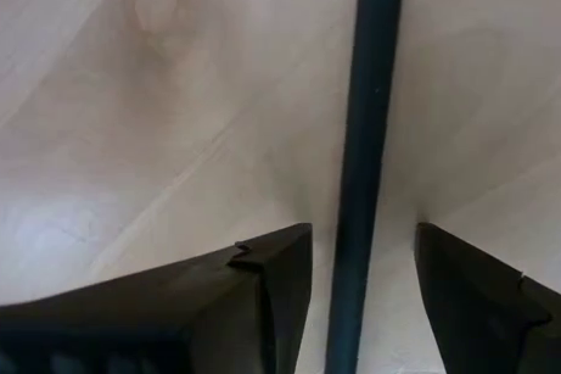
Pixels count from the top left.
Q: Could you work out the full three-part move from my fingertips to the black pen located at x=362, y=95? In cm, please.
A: Right by 0.1 centimetres; up by 4.0 centimetres; back by 0.1 centimetres
